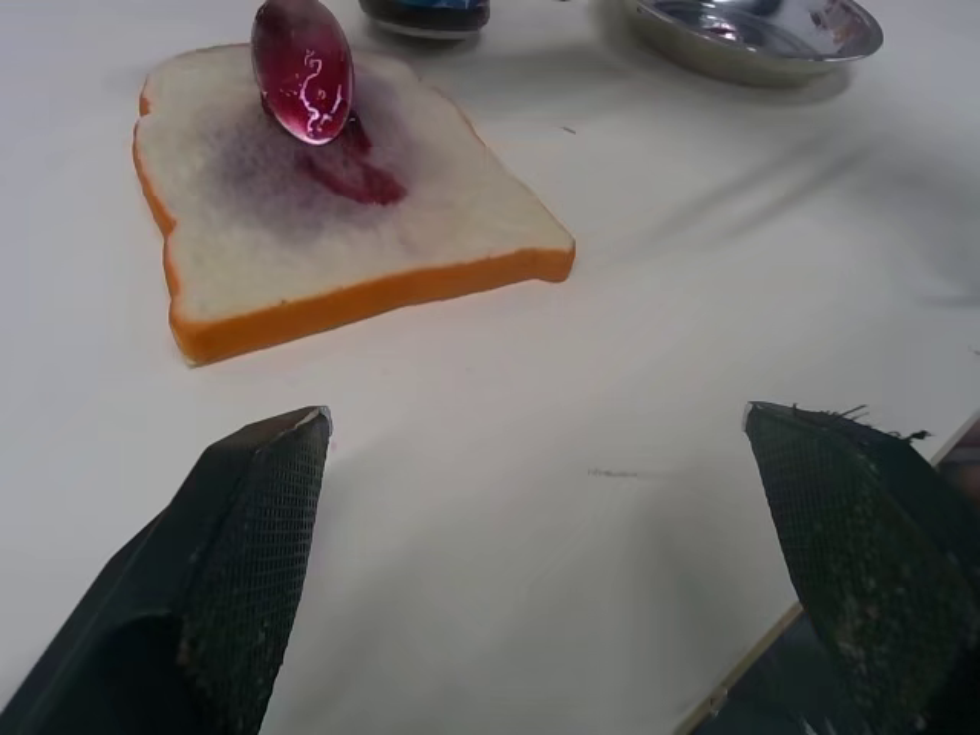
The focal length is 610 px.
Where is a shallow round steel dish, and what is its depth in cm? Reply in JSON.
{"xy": [751, 29], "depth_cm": 33.6}
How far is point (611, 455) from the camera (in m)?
0.144
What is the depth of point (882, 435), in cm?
7.6
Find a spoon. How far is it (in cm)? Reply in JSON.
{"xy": [300, 52], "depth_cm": 16.2}
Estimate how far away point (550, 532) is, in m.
0.130
